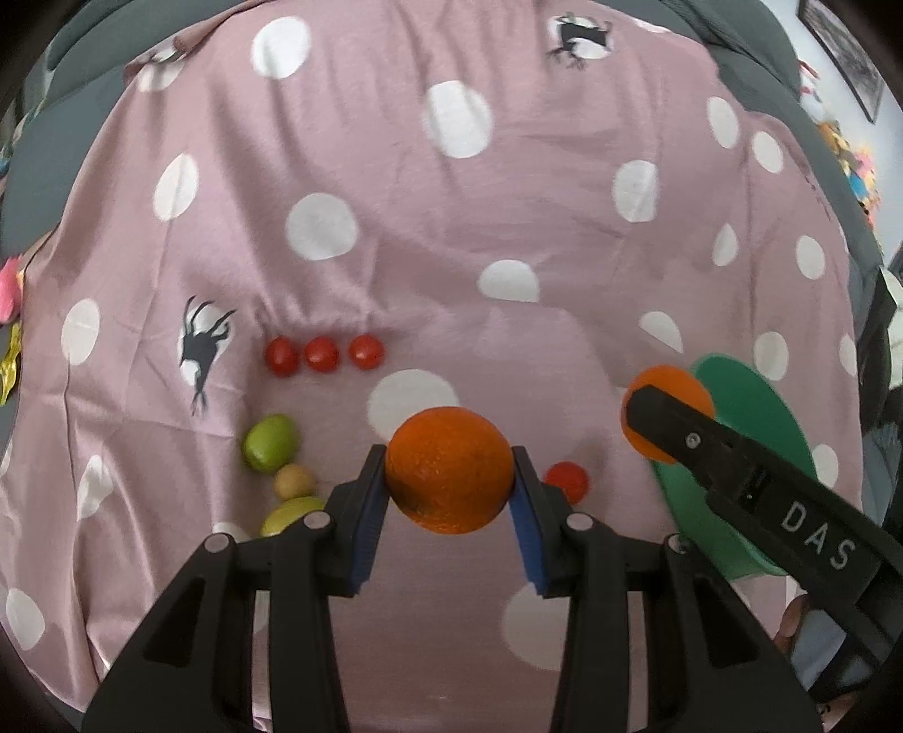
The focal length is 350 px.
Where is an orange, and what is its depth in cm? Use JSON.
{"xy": [450, 462], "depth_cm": 9.1}
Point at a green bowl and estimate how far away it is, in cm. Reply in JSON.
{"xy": [748, 405], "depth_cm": 25.6}
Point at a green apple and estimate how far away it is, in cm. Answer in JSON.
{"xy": [271, 444], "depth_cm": 19.0}
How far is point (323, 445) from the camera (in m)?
0.224
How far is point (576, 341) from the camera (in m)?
0.289
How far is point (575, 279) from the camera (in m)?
0.356
